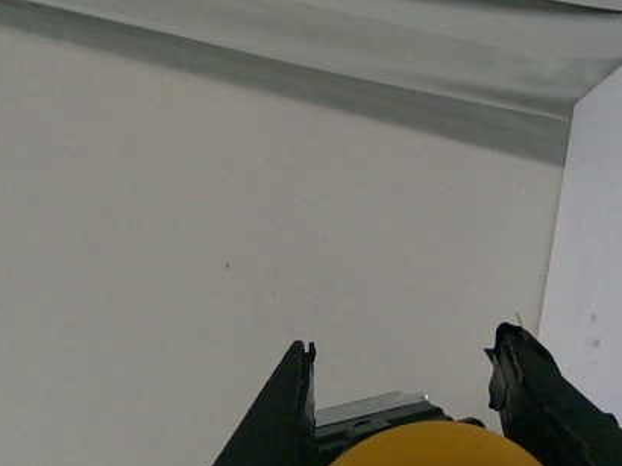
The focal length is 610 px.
From the lens, point <574, 108> is about eighty-two centimetres away.
A straight line from point <184, 58> to point <334, 166> would be twenty-five centimetres long.
In camera coordinates, point <261, 281> has a depth of seventy-nine centimetres.
Point <402, 233> and point <405, 143> are twelve centimetres apart.
Point <370, 310> lies at roughly seventy-nine centimetres from the camera.
